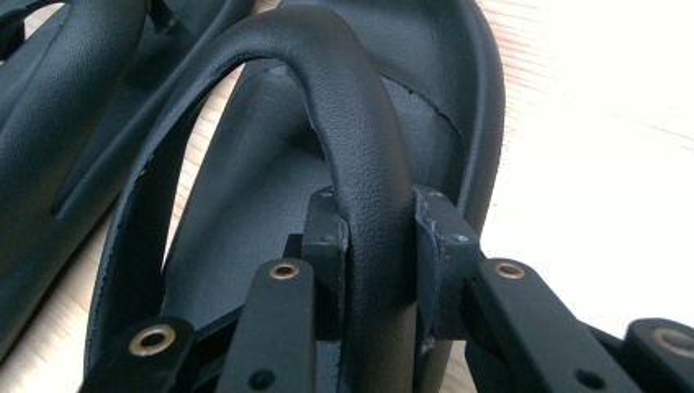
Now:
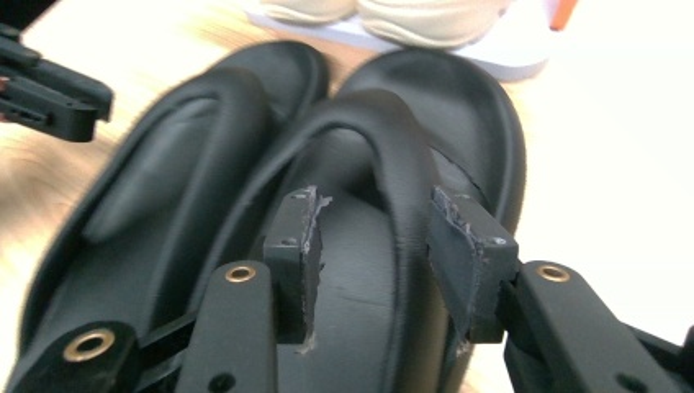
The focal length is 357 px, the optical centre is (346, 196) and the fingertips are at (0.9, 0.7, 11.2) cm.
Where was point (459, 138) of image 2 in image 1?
[417, 61]
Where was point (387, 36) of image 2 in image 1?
out of view
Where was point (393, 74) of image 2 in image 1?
out of view
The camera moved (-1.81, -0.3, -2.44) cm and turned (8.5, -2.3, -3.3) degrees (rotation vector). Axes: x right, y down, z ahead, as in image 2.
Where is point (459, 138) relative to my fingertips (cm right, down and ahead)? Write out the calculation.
Same point in image 1: (417, 61)
Lens distortion: small
With the camera's turn undone = (417, 61) rotated by (-8.5, 2.3, 3.3) degrees = (435, 122)
Shift in x = 435 - 459 = -24 px
Pixels from centre = 435 - 346 = 89 px
Depth = (focal length * move right - pixels from centre * move ahead) / shift = (357 * (-1.81) - 89 * (-2.44)) / (-24) = (-646.17 - (-217.16)) / (-24) = -429.01 / (-24) = 17.9 cm
Right of the camera = (x - centre x) * depth / focal length = (459 - 346) * 17.9 / 357 = 5.7 cm
Down from the camera = (y - centre y) * depth / focal length = (138 - 196) * 17.9 / 357 = -2.9 cm
From the fingertips = (right, down, depth) - fingertips = (5.7, -2.9, 17.9) - (0.9, 0.7, 11.2) = (4.8, -3.6, 6.7) cm
Between the fingers? no
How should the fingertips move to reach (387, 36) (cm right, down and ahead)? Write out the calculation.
Same point in image 1: out of view, so can't triangulate
Depth ≈ 20.8 cm
Right of the camera = (x - centre x) * depth / focal length = (387 - 346) * 20.8 / 357 = 2.4 cm
Down from the camera = (y - centre y) * depth / focal length = (36 - 196) * 20.8 / 357 = -9.3 cm
From the fingertips = (right, down, depth) - fingertips = (2.4, -9.3, 20.8) - (0.9, 0.7, 11.2) = (1.5, -10.0, 9.6) cm
Between the fingers? no
